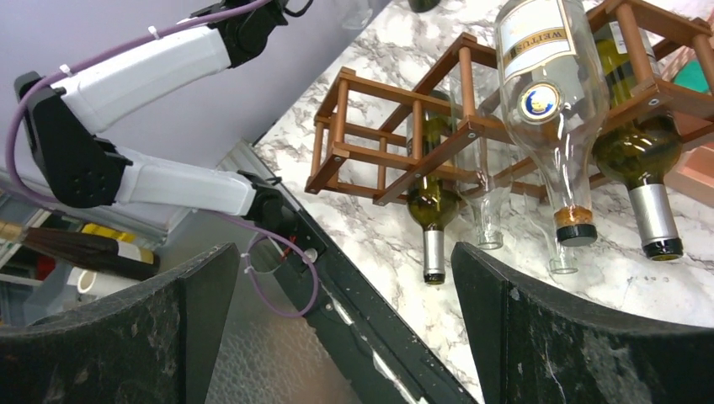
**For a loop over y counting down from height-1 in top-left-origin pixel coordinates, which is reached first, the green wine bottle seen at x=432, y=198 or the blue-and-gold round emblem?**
The green wine bottle.

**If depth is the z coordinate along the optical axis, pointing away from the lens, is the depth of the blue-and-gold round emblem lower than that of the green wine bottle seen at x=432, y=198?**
Yes.

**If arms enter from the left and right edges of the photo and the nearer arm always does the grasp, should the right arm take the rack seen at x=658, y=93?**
Yes.

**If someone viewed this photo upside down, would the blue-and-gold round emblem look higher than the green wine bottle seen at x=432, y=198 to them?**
No.

